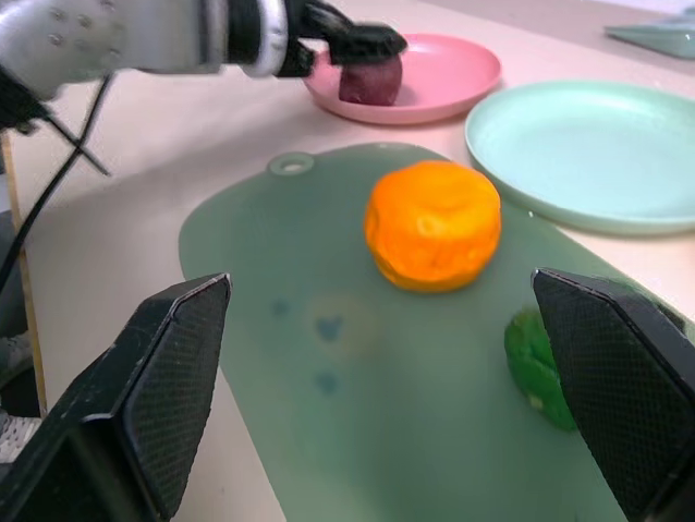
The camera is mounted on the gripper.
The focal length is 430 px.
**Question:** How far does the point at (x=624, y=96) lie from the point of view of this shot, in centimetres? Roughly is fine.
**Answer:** About 36 centimetres

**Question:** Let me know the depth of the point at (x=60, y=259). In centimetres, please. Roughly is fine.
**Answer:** About 28 centimetres

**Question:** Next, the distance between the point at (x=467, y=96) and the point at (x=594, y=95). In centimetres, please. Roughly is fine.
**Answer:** About 11 centimetres

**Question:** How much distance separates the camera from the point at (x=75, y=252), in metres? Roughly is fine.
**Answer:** About 0.29 metres

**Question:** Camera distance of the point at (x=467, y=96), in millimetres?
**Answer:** About 372 millimetres

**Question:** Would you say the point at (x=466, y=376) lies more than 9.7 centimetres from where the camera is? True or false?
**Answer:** True

